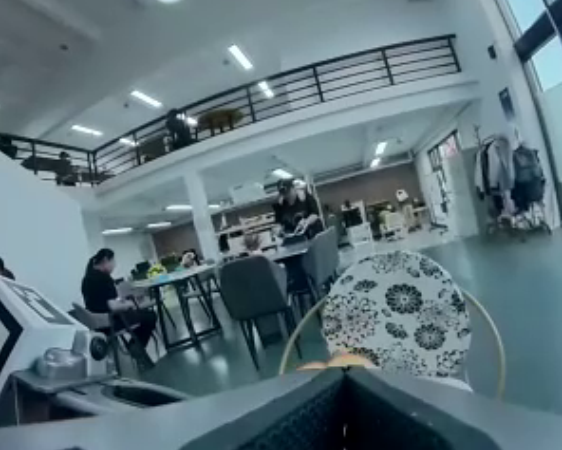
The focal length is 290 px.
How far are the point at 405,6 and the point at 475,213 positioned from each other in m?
4.07

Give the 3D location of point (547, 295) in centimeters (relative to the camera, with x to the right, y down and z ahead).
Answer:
(197.8, 54.5, 155.0)

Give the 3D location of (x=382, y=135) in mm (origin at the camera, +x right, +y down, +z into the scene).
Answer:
(2001, -1830, 5401)

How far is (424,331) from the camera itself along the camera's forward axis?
2.136ft

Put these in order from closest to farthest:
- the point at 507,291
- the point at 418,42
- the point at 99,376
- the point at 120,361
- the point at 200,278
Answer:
the point at 99,376, the point at 507,291, the point at 120,361, the point at 200,278, the point at 418,42

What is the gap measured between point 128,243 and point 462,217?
24.991 feet

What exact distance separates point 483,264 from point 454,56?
3.85m

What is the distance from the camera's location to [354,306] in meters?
0.76

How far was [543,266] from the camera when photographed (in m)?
1.99

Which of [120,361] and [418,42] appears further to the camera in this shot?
[418,42]

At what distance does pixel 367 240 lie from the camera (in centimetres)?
648.2

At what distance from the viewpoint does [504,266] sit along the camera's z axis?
2395 mm

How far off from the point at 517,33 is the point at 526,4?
459mm

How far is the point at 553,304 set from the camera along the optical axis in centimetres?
141.0

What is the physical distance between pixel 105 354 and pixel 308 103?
16.843ft

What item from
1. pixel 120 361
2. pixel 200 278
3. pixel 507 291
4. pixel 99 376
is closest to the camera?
pixel 99 376

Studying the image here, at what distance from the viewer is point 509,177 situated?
2.89 m

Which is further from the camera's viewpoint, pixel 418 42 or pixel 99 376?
pixel 418 42

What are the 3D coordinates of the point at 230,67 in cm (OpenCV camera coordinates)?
(-106.8, -305.3, 531.5)

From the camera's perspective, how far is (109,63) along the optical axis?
5024mm

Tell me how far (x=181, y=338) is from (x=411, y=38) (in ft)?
19.00

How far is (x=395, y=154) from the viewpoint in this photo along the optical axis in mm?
6209

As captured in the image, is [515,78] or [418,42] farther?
[418,42]
